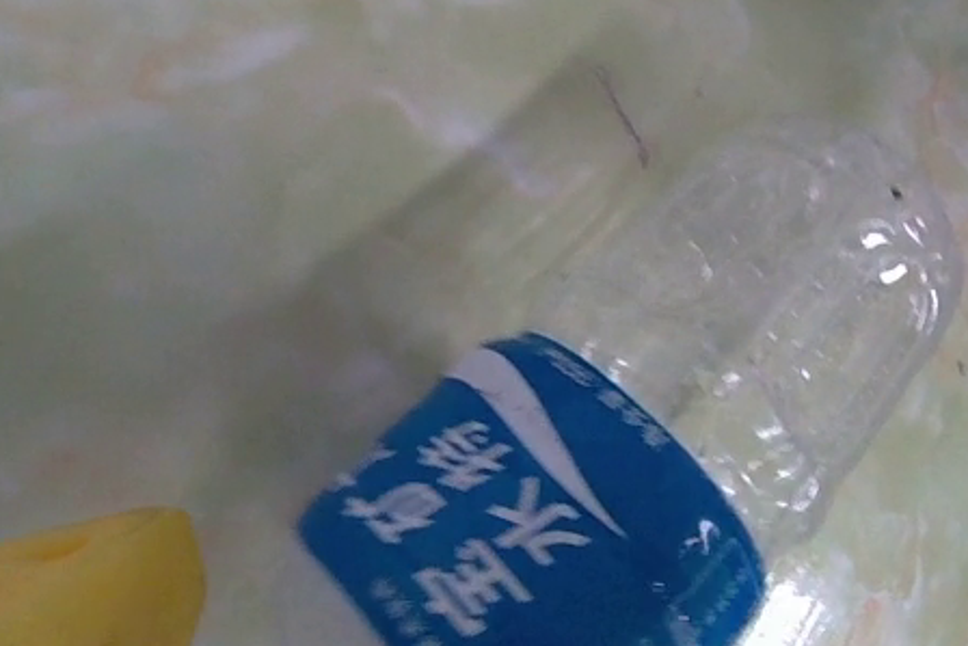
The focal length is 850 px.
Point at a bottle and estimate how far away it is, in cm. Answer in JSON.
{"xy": [746, 327], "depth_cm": 20.5}
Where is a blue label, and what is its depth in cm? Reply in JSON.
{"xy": [530, 539], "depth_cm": 11.0}
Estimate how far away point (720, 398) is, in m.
0.197
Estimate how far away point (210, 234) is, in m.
0.159
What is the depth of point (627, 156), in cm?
20.3
